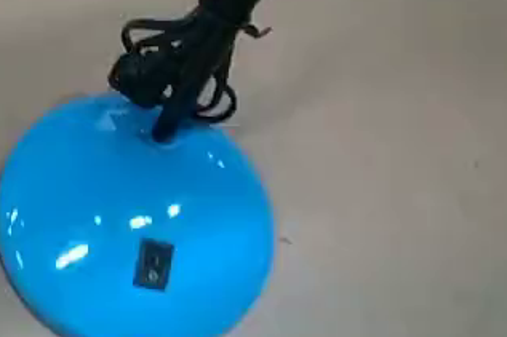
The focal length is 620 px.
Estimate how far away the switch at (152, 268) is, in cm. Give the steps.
True size ~ 2.0 cm
Edge pixels: (149, 287), (157, 241)
Size in pixels = sqrt((157 - 149)**2 + (287 - 241)**2) = 47 px
Distance from the camera = focal length * true size / size in pixels = 620 * 2.0 / 47 = 26.4 cm
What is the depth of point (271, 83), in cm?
38.5
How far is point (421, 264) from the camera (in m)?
0.362
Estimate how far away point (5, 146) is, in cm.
30.4
